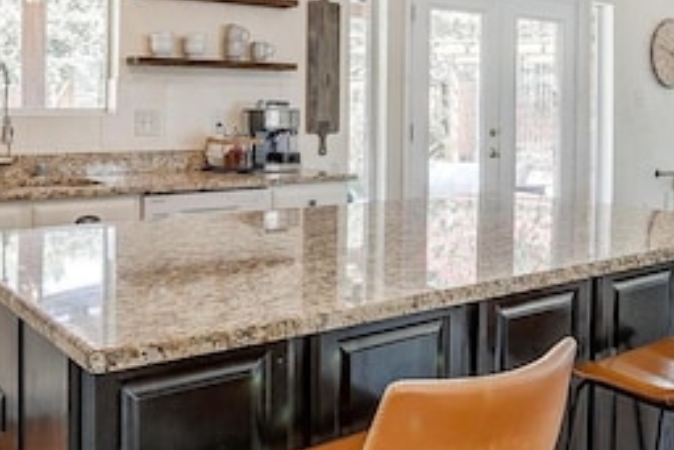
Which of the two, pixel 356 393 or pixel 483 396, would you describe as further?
pixel 356 393

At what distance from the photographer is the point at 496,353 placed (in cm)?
201

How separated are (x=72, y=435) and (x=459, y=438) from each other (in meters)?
0.66

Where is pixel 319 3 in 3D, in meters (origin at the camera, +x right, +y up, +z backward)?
(-0.09, 1.22, -4.45)

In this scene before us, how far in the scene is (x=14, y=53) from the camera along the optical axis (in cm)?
372

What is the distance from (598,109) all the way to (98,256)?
5.04 meters

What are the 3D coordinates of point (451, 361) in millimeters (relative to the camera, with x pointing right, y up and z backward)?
(264, -302, -1924)

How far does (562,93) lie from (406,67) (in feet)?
5.06

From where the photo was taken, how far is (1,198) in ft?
10.3

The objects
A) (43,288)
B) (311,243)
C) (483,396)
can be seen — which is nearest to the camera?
(483,396)

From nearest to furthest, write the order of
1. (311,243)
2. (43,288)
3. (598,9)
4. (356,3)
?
(43,288) < (311,243) < (356,3) < (598,9)

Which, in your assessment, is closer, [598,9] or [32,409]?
[32,409]

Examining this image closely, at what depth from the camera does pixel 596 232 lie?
2241mm

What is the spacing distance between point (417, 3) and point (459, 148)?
3.21ft

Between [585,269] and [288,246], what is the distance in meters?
0.71

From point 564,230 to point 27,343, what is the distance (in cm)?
139

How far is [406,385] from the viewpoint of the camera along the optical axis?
4.08 ft

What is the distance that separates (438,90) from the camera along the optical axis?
512cm

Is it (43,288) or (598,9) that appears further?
(598,9)

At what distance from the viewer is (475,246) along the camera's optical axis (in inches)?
80.8

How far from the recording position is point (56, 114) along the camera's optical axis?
376 cm

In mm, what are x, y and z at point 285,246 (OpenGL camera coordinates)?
(-122, -44, -2077)

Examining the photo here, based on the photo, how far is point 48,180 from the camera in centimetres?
368
